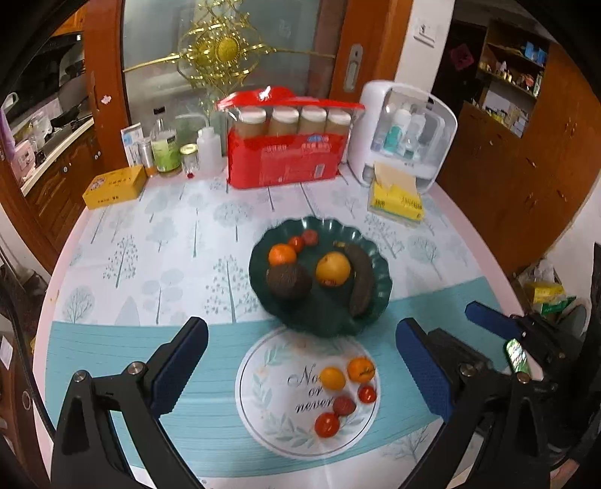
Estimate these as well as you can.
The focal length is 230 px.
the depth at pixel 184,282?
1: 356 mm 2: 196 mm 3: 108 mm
1: 356 mm
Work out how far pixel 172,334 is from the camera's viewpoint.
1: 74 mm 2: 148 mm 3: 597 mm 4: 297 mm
4: 297 mm
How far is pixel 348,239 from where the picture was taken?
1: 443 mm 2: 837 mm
1: 443 mm
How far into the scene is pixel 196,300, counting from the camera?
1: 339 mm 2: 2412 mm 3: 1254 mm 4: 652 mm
1: 339 mm
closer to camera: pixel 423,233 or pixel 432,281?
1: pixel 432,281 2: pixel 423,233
1: pixel 432,281
